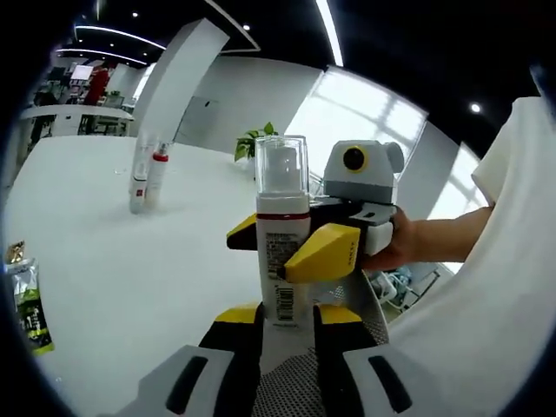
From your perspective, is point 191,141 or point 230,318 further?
point 191,141

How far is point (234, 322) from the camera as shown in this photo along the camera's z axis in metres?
0.082

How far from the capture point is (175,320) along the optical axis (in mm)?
186

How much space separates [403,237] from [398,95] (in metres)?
3.031

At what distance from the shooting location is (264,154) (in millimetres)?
88

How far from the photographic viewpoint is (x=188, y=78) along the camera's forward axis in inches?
73.86

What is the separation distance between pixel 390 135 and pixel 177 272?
280.5 cm

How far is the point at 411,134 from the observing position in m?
2.014

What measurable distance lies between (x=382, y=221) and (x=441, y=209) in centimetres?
297.5

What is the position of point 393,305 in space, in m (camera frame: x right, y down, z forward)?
(1.192, 0.957, 1.645)

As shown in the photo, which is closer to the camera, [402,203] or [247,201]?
[247,201]

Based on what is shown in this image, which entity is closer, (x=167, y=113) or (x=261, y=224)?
(x=261, y=224)

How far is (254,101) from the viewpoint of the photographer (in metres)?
2.543

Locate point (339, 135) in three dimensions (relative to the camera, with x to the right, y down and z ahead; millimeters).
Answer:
(746, -1198, 2333)

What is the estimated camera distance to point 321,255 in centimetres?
8.1

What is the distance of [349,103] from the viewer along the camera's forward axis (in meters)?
2.200

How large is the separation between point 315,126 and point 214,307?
105.66 inches

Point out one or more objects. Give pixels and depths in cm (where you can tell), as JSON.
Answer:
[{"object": "sachet", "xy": [26, 304]}, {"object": "white table", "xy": [130, 278]}, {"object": "pump bottle", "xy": [282, 252], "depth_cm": 9.2}]
